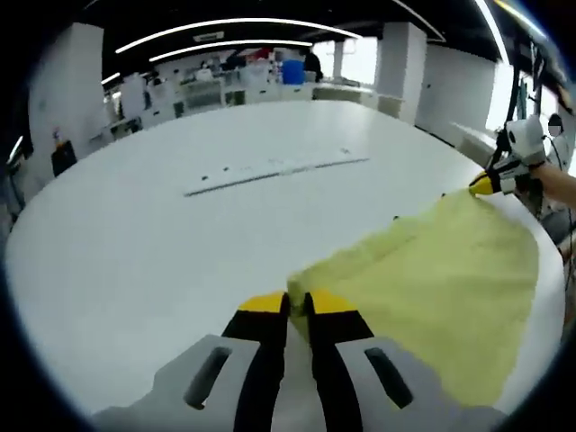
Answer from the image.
Q: what depth is point column 415, row 100 at
Use inches. Roughly is fine.
A: 121 in.
Q: How far is point column 427, row 86 from point column 322, row 268? Use inches. Roughly is fine.
A: 203 in.
Q: Estimate how far from the lens point column 427, row 86 is. Use inches. Roughly is fine.
A: 117 in.
